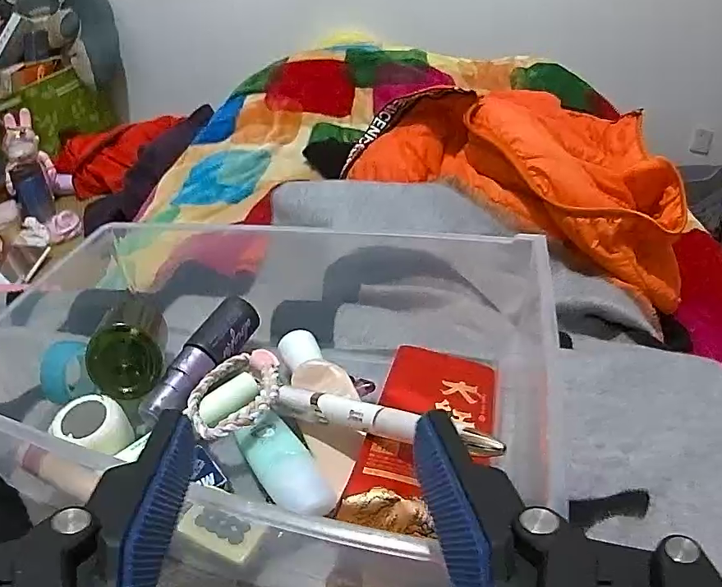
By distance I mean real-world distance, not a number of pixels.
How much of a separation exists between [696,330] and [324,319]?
0.468 m

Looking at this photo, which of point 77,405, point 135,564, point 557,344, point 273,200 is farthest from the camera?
point 273,200

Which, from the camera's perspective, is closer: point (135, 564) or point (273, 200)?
point (135, 564)

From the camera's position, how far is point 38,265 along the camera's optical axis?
86.3cm

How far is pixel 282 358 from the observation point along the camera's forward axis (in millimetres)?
263

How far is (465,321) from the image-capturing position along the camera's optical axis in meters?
0.263

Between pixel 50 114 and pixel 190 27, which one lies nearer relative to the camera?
pixel 50 114

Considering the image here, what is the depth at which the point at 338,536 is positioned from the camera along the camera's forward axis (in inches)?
4.69

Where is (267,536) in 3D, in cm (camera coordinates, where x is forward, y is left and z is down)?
(12.9, 2.5, 6.8)

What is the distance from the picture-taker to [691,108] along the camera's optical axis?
1482 millimetres

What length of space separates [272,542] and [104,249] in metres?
0.224

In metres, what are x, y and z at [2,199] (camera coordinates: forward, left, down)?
(1.072, 0.928, -0.253)

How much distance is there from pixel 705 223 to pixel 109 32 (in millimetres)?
2137

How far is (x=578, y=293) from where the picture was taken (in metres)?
0.391

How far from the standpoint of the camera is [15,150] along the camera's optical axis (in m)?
0.980

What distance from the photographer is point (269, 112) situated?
30.52 inches

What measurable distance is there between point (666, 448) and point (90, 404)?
0.283 metres

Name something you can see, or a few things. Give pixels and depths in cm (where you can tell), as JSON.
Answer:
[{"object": "patchwork quilt", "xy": [278, 139], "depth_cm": 74.3}, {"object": "red packet", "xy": [437, 376], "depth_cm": 24.8}, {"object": "clear plastic bin", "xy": [532, 328]}, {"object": "green jar", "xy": [126, 358], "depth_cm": 23.0}, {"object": "purple tube", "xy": [204, 357], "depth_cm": 25.3}, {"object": "mint tube", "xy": [286, 464], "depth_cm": 20.3}]
